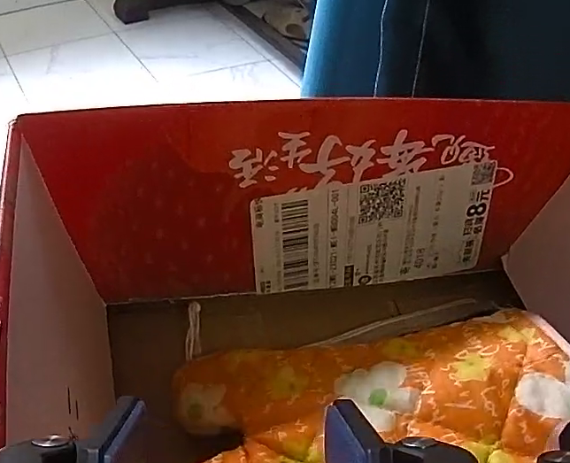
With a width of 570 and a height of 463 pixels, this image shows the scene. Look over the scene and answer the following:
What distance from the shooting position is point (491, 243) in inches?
14.58

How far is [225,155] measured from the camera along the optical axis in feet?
0.95

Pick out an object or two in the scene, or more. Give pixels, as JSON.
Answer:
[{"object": "red cardboard box", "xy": [46, 223]}, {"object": "orange floral oven mitt", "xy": [373, 412]}]

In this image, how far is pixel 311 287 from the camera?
1.164ft

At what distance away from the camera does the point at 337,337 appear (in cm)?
34.0

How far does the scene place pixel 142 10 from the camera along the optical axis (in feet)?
5.76

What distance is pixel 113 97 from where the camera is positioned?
1448mm

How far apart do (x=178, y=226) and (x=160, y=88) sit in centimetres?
125.3

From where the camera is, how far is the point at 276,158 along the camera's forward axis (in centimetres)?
29.7

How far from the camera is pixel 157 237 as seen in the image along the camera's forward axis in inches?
12.20

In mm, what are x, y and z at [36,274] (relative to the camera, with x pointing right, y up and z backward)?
(-90, -15, -229)

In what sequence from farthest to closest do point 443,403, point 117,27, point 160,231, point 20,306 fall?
1. point 117,27
2. point 160,231
3. point 443,403
4. point 20,306

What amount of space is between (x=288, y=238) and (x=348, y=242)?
0.106ft

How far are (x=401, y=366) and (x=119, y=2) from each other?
5.638 ft

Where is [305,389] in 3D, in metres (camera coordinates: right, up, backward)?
(0.009, -0.066, -0.271)

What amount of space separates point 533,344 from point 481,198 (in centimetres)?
9.8

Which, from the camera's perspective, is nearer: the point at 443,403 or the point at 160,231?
the point at 443,403

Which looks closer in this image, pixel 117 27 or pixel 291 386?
pixel 291 386
